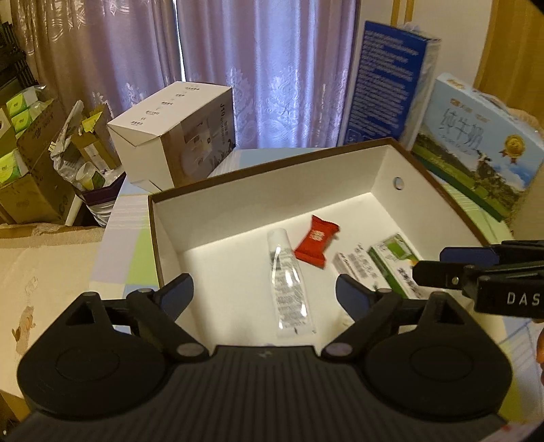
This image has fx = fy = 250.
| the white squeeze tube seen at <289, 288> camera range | 30 cm |
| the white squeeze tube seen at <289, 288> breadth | 4 cm |
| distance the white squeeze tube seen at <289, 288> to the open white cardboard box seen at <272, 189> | 12 cm |
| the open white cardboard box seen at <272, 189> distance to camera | 32 cm |
